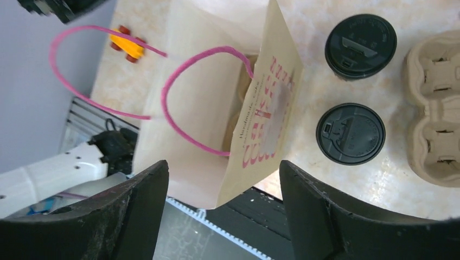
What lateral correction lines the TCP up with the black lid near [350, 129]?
Right: 172 mm.
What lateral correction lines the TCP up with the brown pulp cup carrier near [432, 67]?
Right: 313 mm.
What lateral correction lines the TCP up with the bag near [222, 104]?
Left: 9 mm.
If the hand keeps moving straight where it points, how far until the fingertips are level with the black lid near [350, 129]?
131 mm.
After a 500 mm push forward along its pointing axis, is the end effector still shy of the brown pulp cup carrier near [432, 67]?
No.
